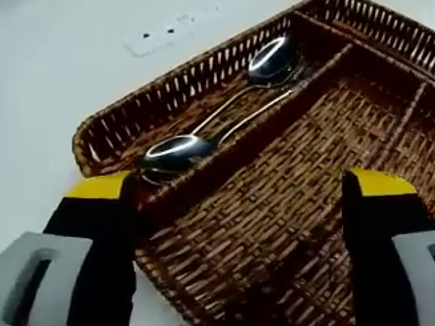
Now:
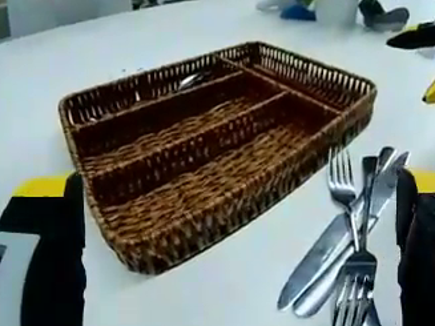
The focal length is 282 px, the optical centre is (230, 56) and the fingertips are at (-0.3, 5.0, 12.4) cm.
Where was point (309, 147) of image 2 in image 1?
out of view
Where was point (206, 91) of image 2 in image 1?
[315, 84]
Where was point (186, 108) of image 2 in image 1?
[287, 114]
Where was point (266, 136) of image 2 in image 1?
[402, 147]
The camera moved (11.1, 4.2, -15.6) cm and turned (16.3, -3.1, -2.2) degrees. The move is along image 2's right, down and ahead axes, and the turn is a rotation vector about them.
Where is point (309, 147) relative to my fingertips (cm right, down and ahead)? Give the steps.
In image 1: out of view, so can't triangulate
Depth by eye ≈ 24.0 cm
Right of the camera ≈ 7.2 cm
Down from the camera ≈ 8.3 cm
Offset = (right, down, depth) - fingertips = (7.2, 8.3, 24.0) - (-0.3, 5.0, 12.4) = (7.5, 3.3, 11.6) cm
If I closed now, would that point be between the fingertips? no
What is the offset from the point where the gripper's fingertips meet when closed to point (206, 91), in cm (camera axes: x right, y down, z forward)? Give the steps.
In image 1: (315, 84)
Lens distortion: small
Corrected for the turn = (315, 84) rotated by (-16.3, 3.1, 2.2) degrees = (336, 175)
Parallax in x = 336 - 206 = 130 px
Pixels from centre = 336 - 230 = 106 px
Depth = (focal length · move right - pixels from centre · move ahead) / parallax = (282 · 11.1 - 106 · (-15.6)) / 130 = (3130.2 - (-1653.6)) / 130 = 4783.8 / 130 = 36.8 cm
Right of the camera = (x - centre x) · depth / focal length = (206 - 230) · 36.8 / 282 = -3.1 cm
Down from the camera = (y - centre y) · depth / focal length = (91 - 56) · 36.8 / 282 = 4.6 cm
Offset = (right, down, depth) - fingertips = (-3.1, 4.6, 36.8) - (-0.3, 5.0, 12.4) = (-2.8, -0.4, 24.4) cm
If I closed now, would that point be between the fingertips? no
